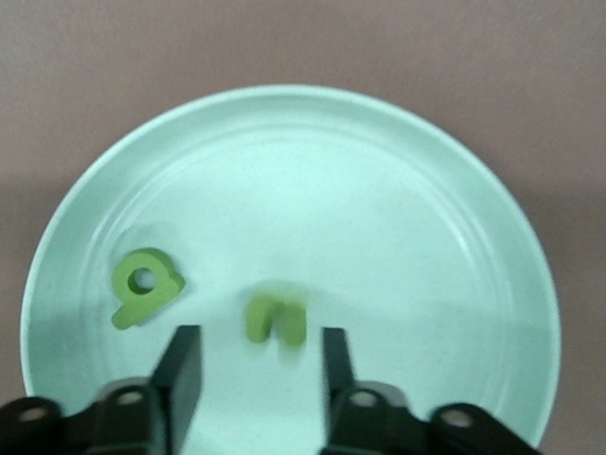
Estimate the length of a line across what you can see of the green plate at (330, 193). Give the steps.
Actual size ~ 18.9 cm
Opposite edges: (26, 290), (553, 290)
Size in pixels = 553 - 26 = 527 px
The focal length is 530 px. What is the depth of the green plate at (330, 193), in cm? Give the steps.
Distance from the camera = focal length * actual size / size in pixels = 530 * 18.9 / 527 = 19.0 cm
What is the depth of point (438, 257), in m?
0.20
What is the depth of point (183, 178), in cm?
20.4
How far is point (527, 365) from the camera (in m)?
0.20
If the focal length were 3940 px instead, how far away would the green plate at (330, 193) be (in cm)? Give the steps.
Distance from the camera = focal length * actual size / size in pixels = 3940 * 18.9 / 527 = 141.3 cm
